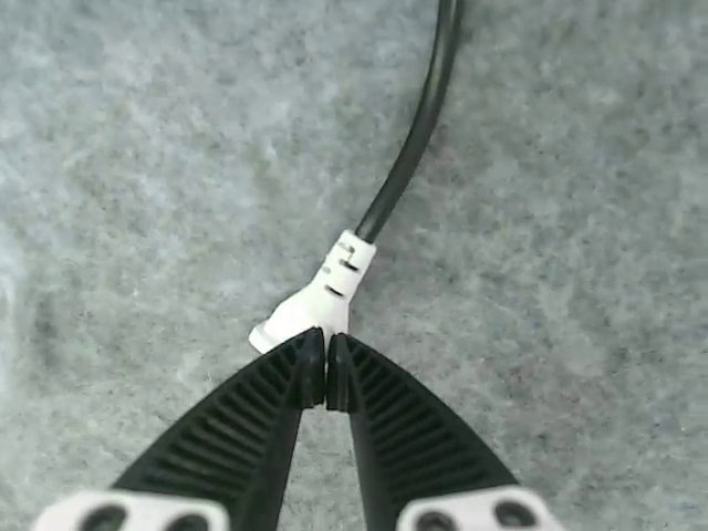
| real distance the point at (21,237) to the point at (458,94) | 116 mm |
| real distance the point at (276,207) to the point at (437,45) | 54 mm |
| real distance the point at (112,413) to the point at (483,229) | 119 mm |
| distance from camera to the point at (437,45) | 113 mm |
| camera depth of the point at (483,229) | 128 mm |
| depth order the point at (195,419) vs the point at (112,413) - farther | the point at (112,413) |
| camera-to-point at (458,94) distance | 117 mm |
